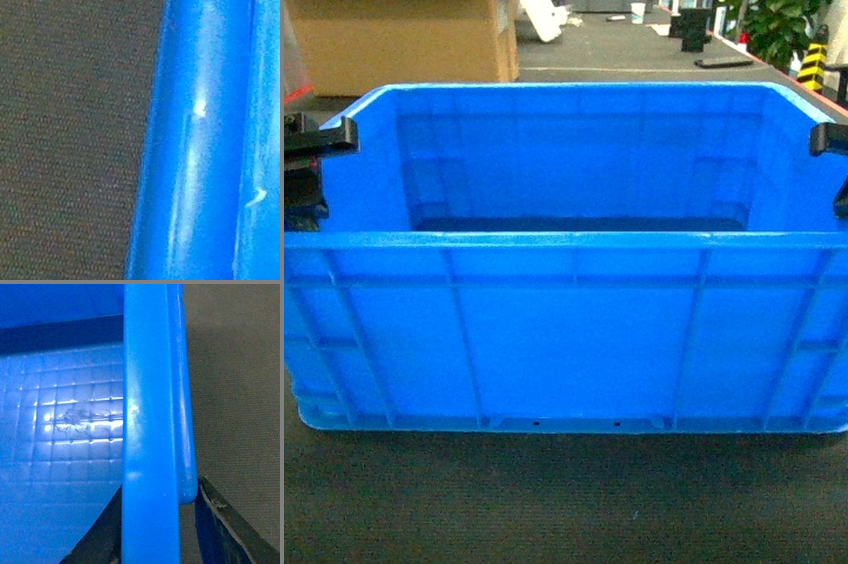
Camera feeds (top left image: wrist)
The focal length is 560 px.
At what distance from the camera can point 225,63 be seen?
77mm

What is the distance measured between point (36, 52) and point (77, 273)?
0.321 ft

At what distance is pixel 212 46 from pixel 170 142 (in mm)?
15

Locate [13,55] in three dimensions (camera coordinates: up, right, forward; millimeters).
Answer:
(36, -55, 245)

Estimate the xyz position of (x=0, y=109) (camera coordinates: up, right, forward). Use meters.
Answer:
(0.013, -0.059, 0.237)

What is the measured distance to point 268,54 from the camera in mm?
73

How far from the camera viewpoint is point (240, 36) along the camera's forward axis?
0.078 metres

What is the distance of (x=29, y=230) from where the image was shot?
0.222 meters

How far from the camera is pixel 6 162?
230 mm

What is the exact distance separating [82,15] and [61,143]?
61 mm

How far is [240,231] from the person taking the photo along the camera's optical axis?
67 millimetres

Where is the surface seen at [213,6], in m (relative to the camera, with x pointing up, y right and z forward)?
(0.018, 0.010, 0.080)

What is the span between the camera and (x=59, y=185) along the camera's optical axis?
0.229 metres

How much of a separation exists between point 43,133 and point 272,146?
176 mm

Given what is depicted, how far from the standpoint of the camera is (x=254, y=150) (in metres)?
0.070

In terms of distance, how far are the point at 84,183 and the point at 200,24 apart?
6.26 inches

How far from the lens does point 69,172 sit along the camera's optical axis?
0.232m
